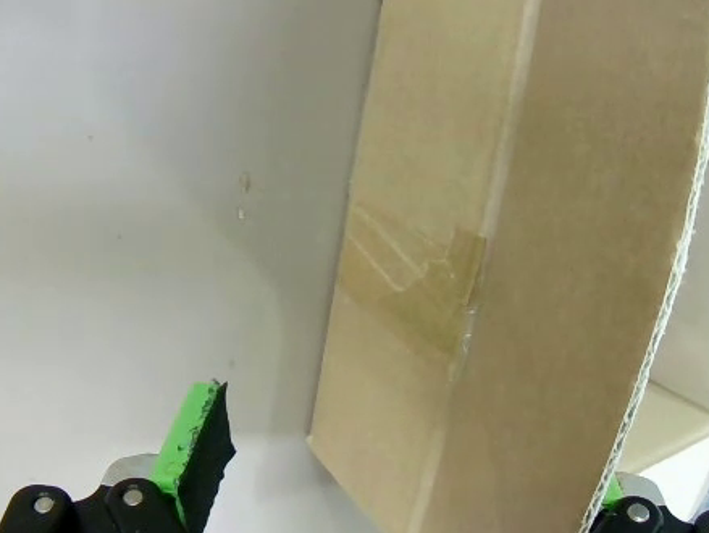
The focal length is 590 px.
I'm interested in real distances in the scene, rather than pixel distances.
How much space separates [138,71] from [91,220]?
0.214 feet

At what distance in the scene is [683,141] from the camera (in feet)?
0.281

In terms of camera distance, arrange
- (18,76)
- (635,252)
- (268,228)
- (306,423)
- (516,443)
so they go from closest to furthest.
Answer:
(635,252)
(516,443)
(18,76)
(268,228)
(306,423)

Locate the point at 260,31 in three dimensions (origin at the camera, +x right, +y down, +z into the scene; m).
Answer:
(-0.041, -0.103, 0.241)

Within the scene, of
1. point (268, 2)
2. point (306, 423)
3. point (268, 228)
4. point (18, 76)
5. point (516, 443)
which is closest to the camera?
point (516, 443)

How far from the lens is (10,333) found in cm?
22.4

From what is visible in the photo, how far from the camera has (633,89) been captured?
103mm

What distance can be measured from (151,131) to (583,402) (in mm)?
198

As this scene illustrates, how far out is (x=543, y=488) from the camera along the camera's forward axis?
117 millimetres

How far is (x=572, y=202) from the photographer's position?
130mm

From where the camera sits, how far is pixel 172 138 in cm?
23.7

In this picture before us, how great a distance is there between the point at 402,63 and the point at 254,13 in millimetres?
69

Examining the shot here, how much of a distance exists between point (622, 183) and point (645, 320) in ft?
0.095

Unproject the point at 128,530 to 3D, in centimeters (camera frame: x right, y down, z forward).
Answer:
(-3.7, 4.4, 8.5)

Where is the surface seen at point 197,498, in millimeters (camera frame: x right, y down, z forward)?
(-32, 47, 110)

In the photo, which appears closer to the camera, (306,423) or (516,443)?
(516,443)

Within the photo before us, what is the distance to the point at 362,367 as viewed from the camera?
0.892 feet

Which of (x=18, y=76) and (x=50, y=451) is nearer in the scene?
(x=18, y=76)

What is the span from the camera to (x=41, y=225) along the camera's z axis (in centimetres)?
21.9

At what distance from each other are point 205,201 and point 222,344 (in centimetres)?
7.2

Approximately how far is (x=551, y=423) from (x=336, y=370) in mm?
181

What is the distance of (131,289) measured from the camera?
0.248m
